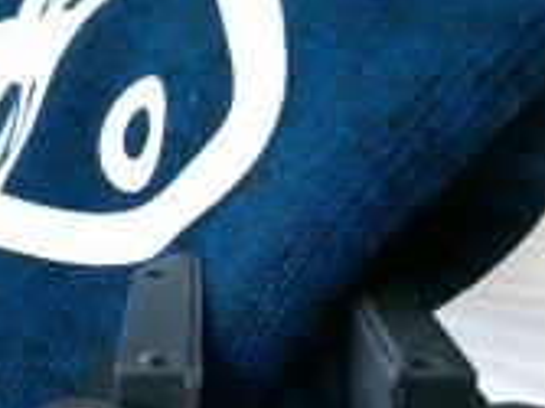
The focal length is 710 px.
From where the camera stands, is the point at [138, 27] or the point at [448, 236] closer? Reply in plain English.
=> Between the point at [448, 236] and the point at [138, 27], the nearer to the camera turns out to be the point at [448, 236].
Can you tell how far the point at [119, 155] is from the camera? [mm] A rough figure will do. Reply in plain English.
=> Relative to the camera, the point at [119, 155] sits at a depth of 116mm.
Estimate the true distance between the point at [448, 236] and the point at [106, 386]. [mm] A rough figure will do. Reply in plain English.
=> The vector from the point at [448, 236] to the point at [106, 386] has a length of 52mm.
camera distance: the point at [17, 363] less than the point at [106, 386]? True or false?
=> False
Need to know the nearer one: the point at [543, 363] or the point at [321, 376]. Reply in plain English.
=> Comparing how far the point at [543, 363] and the point at [321, 376] are from the camera, the nearer is the point at [321, 376].
